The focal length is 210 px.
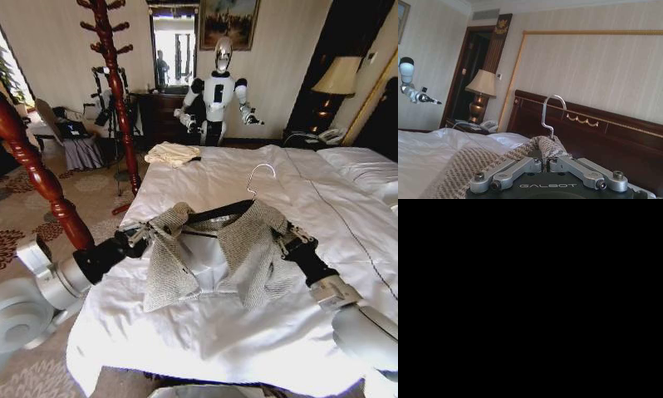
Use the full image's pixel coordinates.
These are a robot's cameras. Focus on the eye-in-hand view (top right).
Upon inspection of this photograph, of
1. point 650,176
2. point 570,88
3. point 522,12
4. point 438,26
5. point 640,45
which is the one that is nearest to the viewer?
point 650,176

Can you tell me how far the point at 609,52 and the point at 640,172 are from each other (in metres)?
1.13

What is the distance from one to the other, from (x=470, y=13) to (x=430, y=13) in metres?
0.72

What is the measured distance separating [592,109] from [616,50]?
0.61 m

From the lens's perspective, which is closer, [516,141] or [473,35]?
[516,141]

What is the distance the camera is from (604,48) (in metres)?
2.10

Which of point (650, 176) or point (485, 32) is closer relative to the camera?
point (650, 176)

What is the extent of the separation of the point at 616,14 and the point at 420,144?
2112 millimetres

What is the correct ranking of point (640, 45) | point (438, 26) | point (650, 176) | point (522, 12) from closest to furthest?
point (650, 176), point (640, 45), point (522, 12), point (438, 26)

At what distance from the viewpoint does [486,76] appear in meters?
2.76

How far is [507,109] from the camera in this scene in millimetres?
2790

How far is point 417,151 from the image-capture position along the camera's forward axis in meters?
1.30

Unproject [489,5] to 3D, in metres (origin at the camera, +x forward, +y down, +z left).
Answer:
(3.467, -1.545, 0.677)

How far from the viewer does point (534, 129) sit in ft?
7.84

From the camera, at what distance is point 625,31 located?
199.4 cm

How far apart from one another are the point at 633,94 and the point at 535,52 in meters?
1.30

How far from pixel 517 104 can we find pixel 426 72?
1894 mm

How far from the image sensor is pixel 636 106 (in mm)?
1812

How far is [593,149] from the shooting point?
1.92 meters

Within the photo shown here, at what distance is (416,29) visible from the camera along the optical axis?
128.33 inches

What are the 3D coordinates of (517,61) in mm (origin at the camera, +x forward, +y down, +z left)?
(2819, -508, 176)

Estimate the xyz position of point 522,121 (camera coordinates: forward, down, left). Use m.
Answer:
(2.522, 0.271, 0.101)

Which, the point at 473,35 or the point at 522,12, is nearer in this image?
the point at 522,12
